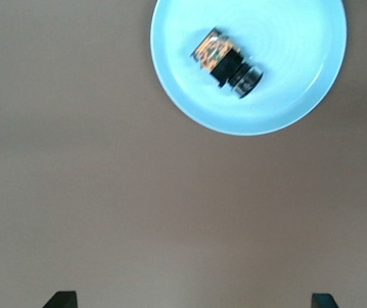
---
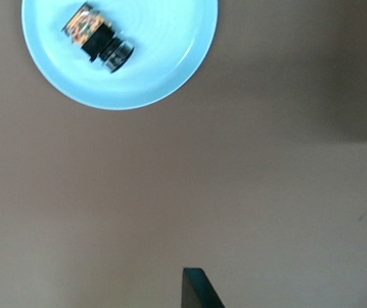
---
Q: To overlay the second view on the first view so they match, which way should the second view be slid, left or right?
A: Right
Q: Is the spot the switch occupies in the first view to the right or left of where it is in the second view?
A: Right
